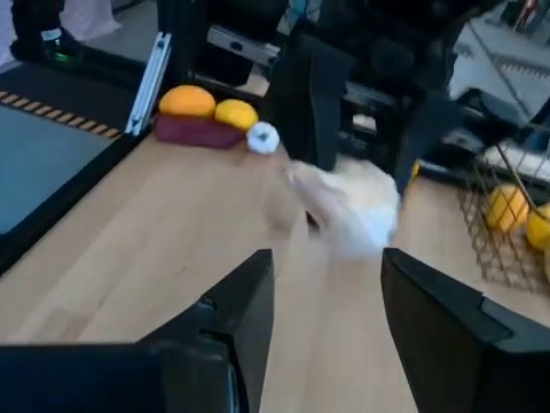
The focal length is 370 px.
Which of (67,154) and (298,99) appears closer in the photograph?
(298,99)

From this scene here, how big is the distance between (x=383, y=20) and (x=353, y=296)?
27.5 centimetres

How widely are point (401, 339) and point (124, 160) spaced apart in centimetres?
46.1

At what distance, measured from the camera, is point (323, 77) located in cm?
17.1

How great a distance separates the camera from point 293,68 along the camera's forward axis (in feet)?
0.573

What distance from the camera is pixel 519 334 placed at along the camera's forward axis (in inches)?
2.31

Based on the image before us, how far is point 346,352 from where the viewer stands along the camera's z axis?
0.337 meters

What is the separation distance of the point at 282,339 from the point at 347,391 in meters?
0.070

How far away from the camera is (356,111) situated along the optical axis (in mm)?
208

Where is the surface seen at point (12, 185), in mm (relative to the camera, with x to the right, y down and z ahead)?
(-287, -23, 414)

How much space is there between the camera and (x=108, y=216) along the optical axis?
1.339 ft

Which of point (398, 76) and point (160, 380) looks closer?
point (160, 380)

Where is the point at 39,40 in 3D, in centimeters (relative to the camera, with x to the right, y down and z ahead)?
(-35.8, -25.2, 57.6)

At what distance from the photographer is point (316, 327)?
351mm

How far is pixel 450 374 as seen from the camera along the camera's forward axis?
0.221ft

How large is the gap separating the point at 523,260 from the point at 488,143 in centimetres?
33.8

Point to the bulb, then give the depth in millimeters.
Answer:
(358, 212), 152 millimeters
